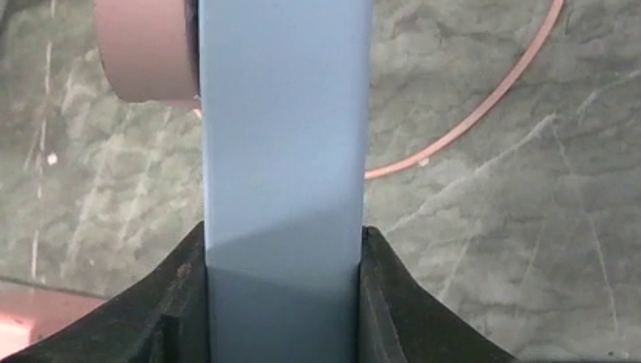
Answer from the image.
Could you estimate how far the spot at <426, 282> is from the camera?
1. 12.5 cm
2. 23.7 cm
2
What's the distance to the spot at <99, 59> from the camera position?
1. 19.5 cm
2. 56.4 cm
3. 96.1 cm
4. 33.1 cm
4
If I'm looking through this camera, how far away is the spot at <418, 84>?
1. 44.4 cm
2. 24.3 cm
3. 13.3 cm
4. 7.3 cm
2
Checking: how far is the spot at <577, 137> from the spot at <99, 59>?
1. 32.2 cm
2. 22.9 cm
2
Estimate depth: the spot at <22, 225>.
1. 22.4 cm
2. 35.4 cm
2
